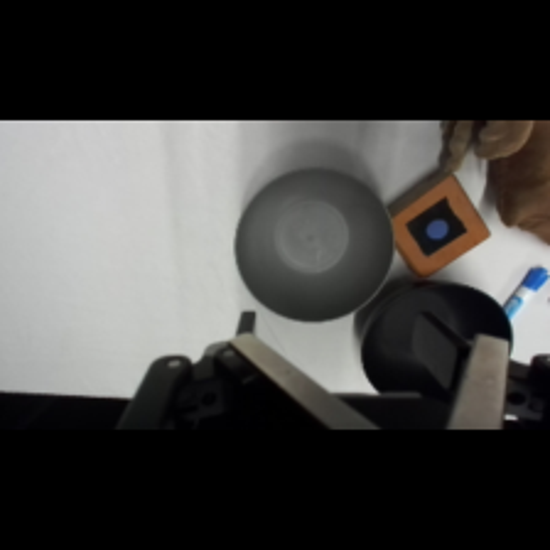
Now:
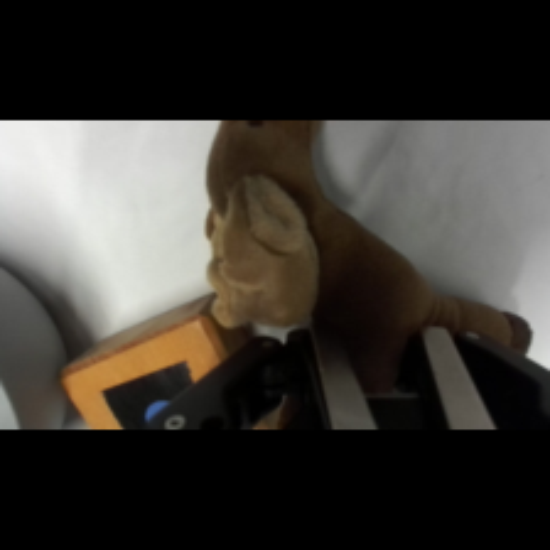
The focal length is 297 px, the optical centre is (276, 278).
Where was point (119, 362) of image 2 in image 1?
[412, 206]
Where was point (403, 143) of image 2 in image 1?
out of view
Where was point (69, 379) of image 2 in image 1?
[389, 222]
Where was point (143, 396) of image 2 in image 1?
[424, 220]
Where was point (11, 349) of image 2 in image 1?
[378, 206]
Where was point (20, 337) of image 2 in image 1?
[374, 204]
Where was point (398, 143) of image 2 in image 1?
out of view
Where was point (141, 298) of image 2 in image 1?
[395, 187]
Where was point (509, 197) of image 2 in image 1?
out of view
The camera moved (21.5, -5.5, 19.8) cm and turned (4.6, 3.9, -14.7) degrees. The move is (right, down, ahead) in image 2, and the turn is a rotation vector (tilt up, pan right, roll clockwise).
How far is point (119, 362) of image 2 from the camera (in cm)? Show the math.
Match in image 1: (412, 206)
Lens distortion: small
With the camera's turn undone = (412, 206) rotated by (-4.6, -3.9, 14.7) degrees = (397, 265)
Shift in x = 397 − 119 = 278 px
Pixels from centre = 397 − 276 = 121 px
Depth = (focal length × move right − pixels from centre × move ahead) ÷ shift = (297 × 21.5 − 121 × 19.8) ÷ 278 = (6385.5 − 2395.8) ÷ 278 = 3989.7 ÷ 278 = 14.4 cm
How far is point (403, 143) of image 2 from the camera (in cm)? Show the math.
Match in image 1: out of view, so can't triangulate
Estimated depth ≈ 14.2 cm
